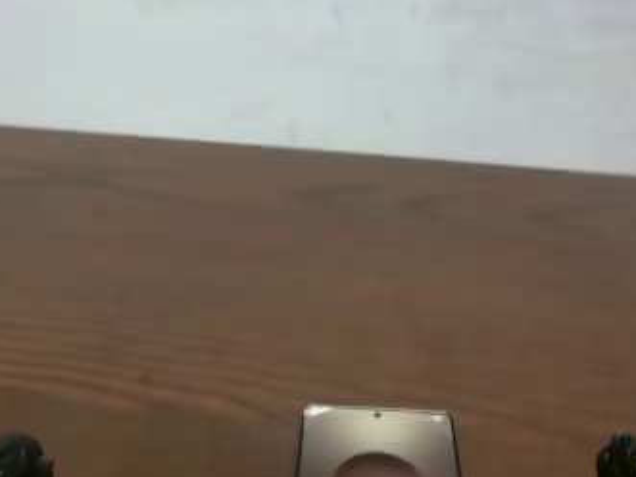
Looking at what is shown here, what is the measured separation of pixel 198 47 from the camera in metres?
0.575

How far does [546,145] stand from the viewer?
602mm

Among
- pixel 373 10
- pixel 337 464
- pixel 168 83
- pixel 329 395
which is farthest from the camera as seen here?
pixel 168 83

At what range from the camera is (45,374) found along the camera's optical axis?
337 millimetres

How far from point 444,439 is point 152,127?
44.1 cm

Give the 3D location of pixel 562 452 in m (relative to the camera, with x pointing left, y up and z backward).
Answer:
(-0.123, -0.108, -0.308)

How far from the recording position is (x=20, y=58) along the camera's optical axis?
0.591 metres

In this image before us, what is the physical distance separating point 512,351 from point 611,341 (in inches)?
2.67

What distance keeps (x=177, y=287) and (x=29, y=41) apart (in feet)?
1.072

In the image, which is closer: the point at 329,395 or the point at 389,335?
the point at 329,395

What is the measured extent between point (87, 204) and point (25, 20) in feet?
0.667

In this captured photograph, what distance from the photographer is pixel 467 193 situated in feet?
1.813

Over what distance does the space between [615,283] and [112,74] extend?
47.3 cm

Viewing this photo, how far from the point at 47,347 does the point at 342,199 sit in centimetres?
26.5

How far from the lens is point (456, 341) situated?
37.8cm

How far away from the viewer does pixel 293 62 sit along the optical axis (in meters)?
0.577

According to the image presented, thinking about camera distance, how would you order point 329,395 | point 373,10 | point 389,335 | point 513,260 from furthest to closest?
point 373,10
point 513,260
point 389,335
point 329,395

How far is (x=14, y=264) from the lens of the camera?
0.426 metres

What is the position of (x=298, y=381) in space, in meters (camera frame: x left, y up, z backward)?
(0.010, -0.079, -0.342)

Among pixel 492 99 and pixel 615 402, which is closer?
pixel 615 402

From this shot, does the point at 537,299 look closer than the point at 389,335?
No

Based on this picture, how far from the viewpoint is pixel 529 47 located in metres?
0.557

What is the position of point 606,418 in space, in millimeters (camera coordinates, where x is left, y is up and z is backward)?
(-154, -96, -329)
